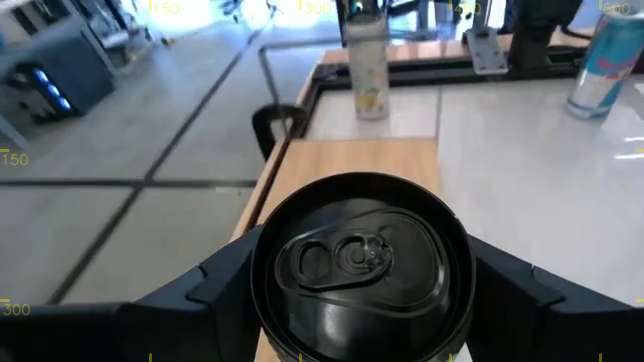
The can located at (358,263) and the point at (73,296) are 1.5 meters apart.
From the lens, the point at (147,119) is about 2.0 meters away.
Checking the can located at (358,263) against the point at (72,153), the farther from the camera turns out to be the point at (72,153).
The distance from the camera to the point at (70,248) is 1.4 meters.
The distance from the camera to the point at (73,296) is 1.2 meters.
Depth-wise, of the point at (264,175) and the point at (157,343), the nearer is the point at (157,343).
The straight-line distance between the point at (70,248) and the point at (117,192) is 0.3 meters.
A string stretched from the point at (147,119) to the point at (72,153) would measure 0.4 meters.
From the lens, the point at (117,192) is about 1.6 meters away.
